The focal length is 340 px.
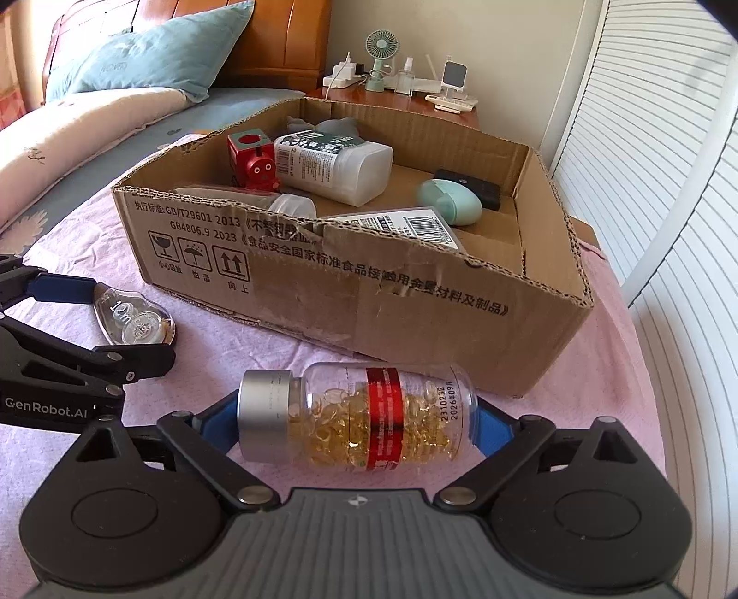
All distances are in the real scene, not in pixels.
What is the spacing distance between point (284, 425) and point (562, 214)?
18.6 centimetres

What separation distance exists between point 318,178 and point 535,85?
1124 mm

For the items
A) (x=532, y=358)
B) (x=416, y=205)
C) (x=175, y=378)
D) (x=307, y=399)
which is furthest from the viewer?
(x=416, y=205)

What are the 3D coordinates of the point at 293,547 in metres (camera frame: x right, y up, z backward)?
(-0.010, -0.036, -0.044)

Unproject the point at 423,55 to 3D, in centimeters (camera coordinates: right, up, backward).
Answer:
(21.7, 88.2, -89.8)

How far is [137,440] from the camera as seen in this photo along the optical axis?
0.232 ft

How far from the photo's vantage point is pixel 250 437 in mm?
106

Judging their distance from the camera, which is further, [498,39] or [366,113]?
[498,39]

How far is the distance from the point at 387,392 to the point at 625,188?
787 millimetres

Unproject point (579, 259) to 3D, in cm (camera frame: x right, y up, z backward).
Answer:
(10.8, 2.8, -14.2)

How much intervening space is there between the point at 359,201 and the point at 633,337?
25.8cm

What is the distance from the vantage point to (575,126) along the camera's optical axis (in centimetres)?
83.4

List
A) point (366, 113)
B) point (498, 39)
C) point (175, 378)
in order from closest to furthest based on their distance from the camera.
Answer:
point (175, 378), point (366, 113), point (498, 39)

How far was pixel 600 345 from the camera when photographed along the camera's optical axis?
210 mm

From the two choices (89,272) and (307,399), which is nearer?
(307,399)

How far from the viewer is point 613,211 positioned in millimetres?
596

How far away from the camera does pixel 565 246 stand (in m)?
0.157

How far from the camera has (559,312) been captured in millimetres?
121

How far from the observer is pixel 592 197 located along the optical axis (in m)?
0.706

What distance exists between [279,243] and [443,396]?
91mm

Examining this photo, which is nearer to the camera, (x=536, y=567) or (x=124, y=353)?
(x=536, y=567)

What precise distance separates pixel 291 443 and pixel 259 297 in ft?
0.289

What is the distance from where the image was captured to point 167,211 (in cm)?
14.7
